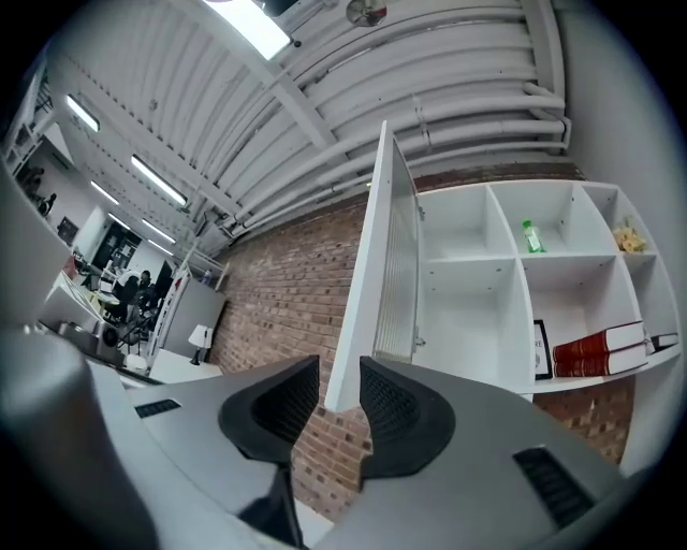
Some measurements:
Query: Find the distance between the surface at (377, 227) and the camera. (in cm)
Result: 20.5
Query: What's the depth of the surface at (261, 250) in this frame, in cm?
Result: 189.6
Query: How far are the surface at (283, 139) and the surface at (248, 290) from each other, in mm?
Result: 1617
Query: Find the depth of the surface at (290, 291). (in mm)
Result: 1201
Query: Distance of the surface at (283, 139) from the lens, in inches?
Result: 50.9
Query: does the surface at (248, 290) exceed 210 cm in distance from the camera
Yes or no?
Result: no
